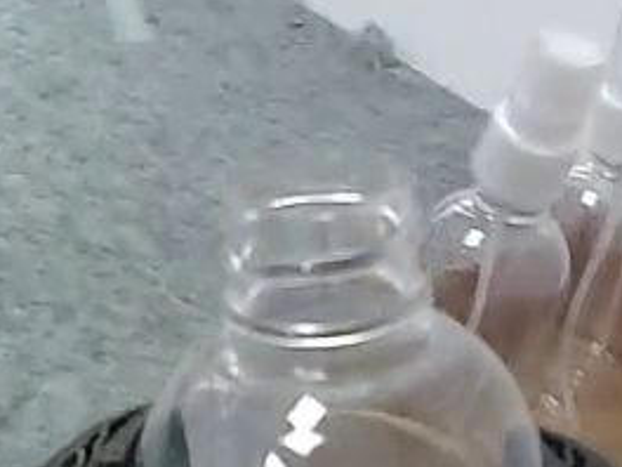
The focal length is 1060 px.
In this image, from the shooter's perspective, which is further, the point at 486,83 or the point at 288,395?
the point at 486,83

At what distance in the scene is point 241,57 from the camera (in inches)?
21.74

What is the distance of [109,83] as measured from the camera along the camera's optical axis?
49.6 cm

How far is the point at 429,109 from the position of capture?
54.7 cm

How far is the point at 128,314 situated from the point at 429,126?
0.753ft

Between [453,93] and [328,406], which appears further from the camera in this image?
[453,93]

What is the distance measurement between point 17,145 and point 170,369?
0.470ft

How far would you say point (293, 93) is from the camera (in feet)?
1.734

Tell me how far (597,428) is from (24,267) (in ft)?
0.661

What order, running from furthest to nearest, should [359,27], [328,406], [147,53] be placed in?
[359,27]
[147,53]
[328,406]

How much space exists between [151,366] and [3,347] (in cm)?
4.5

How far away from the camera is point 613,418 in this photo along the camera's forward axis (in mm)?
360

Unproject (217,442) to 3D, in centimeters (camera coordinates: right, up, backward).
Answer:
(-0.9, -2.1, -10.9)

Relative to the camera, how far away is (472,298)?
263 mm

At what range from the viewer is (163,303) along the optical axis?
14.40 inches

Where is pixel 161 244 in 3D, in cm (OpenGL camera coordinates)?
(-5.5, -0.4, -39.5)

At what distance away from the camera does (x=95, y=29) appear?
54.2cm

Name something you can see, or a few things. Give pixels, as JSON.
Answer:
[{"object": "clear bottle", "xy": [331, 437]}]
